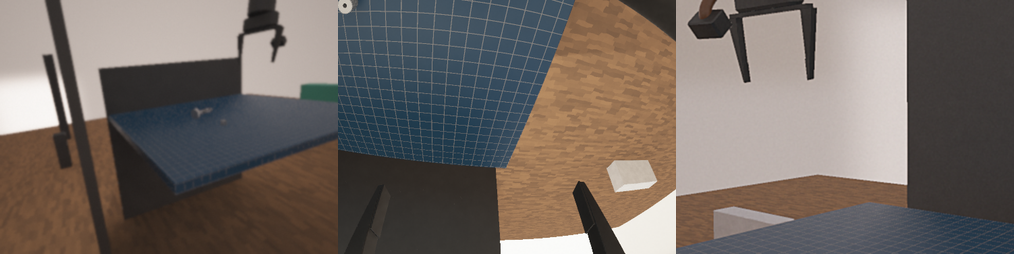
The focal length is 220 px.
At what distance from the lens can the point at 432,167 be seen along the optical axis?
0.642 meters

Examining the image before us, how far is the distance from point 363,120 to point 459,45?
254 millimetres

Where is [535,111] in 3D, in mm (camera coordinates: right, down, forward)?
(188, -104, 1443)

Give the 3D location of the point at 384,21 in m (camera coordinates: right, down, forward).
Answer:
(-0.161, -0.140, 0.236)

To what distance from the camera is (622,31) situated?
1.037 m

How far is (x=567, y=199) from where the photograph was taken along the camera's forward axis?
2721 mm

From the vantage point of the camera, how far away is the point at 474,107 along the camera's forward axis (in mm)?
371

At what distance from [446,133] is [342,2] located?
0.296 meters

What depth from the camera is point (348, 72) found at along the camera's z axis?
282mm

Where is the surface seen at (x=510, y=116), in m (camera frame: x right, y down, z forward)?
(0.006, -0.019, 0.396)

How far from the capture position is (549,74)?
123.1 centimetres

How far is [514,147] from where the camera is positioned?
1.534ft

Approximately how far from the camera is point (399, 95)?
0.332m

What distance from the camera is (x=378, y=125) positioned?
0.379 meters
